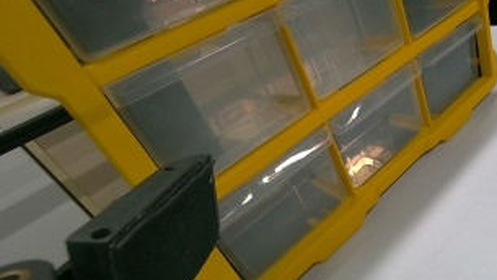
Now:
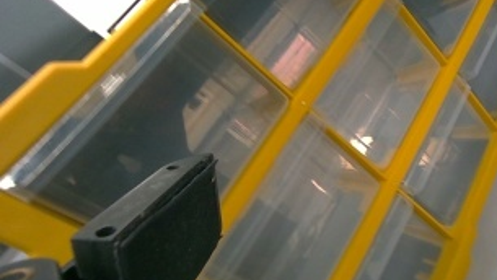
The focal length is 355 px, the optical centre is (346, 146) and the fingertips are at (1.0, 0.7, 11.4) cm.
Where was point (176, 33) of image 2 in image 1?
out of view
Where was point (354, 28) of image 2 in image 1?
out of view
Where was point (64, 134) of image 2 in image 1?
out of view
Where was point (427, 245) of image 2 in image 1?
[330, 197]
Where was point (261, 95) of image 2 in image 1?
out of view
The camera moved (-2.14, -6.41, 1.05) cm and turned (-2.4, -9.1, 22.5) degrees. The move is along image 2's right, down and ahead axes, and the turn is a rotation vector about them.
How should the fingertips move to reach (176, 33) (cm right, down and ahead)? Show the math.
Same point in image 1: out of view, so can't triangulate
Estimated depth: about 17.9 cm
Right of the camera = (x - centre x) * depth / focal length = (176 - 346) * 17.9 / 355 = -8.6 cm
Down from the camera = (y - centre y) * depth / focal length = (33 - 146) * 17.9 / 355 = -5.7 cm
From the fingertips = (right, down, depth) - fingertips = (-8.6, -5.7, 17.9) - (1.0, 0.7, 11.4) = (-9.6, -6.4, 6.5) cm
Between the fingers? no
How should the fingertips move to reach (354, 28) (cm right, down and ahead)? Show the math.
Same point in image 1: out of view, so can't triangulate
Estimated depth: about 25.4 cm
Right of the camera = (x - centre x) * depth / focal length = (354 - 346) * 25.4 / 355 = 0.6 cm
Down from the camera = (y - centre y) * depth / focal length = (28 - 146) * 25.4 / 355 = -8.4 cm
From the fingertips = (right, down, depth) - fingertips = (0.6, -8.4, 25.4) - (1.0, 0.7, 11.4) = (-0.4, -9.1, 14.0) cm
Between the fingers? no
